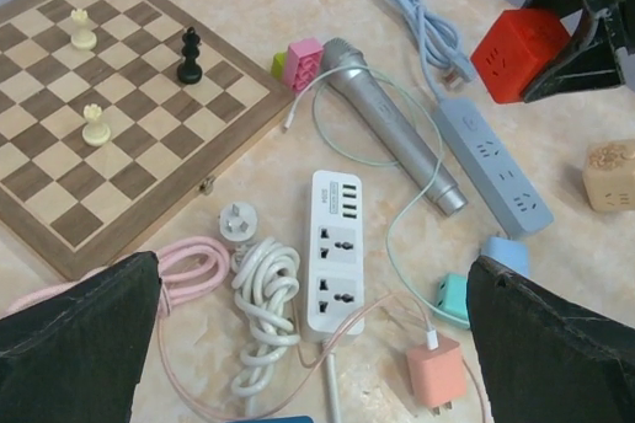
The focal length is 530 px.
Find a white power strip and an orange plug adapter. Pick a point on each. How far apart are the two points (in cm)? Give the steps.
White power strip: at (332, 262), depth ≈ 46.5 cm
Orange plug adapter: at (435, 365), depth ≈ 42.4 cm
Gap in the image plane ≈ 11.2 cm
Depth gap = 46.5 - 42.4 = 4.1 cm
Straight-line distance = sqrt(gap in the image plane^2 + depth gap^2) = sqrt(11.2^2 + 4.1^2) = 11.9 cm
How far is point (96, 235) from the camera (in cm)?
43.8
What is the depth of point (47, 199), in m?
0.444
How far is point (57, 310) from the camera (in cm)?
10.1
